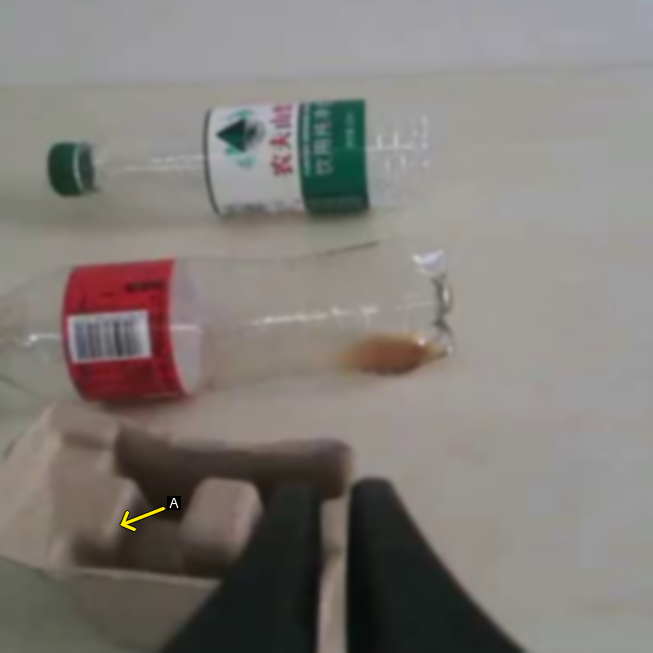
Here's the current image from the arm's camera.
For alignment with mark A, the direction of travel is left.
